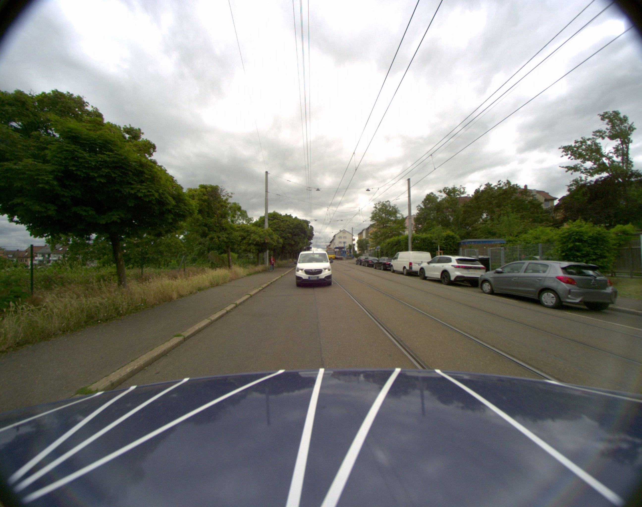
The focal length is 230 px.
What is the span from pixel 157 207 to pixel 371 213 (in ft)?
134

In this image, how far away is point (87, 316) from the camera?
4.83 metres

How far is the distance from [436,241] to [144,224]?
85.2ft

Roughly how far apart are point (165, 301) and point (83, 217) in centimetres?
355

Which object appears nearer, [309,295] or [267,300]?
[267,300]

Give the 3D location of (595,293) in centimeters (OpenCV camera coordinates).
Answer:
(781, 109, 646)

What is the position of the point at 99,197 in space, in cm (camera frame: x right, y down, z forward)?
(-533, -140, 538)

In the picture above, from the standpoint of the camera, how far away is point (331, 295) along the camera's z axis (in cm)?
954

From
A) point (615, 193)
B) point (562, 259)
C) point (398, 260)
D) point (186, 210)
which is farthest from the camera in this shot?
point (615, 193)

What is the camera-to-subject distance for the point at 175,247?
60.9 ft

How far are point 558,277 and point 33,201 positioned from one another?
41.9ft

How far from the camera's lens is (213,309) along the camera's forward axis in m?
6.95

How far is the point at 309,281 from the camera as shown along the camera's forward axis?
10545 millimetres

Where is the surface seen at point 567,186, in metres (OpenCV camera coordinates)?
(57.46, -16.34, 52.84)

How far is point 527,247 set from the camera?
13.8 metres

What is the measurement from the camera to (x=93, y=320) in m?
4.89

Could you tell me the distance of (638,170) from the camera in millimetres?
42266

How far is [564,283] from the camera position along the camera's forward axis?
21.7ft

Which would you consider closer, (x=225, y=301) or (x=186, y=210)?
(x=186, y=210)

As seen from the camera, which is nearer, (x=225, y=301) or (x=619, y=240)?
(x=225, y=301)

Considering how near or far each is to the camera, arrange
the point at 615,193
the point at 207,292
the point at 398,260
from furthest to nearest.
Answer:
the point at 615,193 > the point at 398,260 > the point at 207,292

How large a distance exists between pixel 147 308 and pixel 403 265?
16.5 meters

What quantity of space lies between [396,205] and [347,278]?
106ft
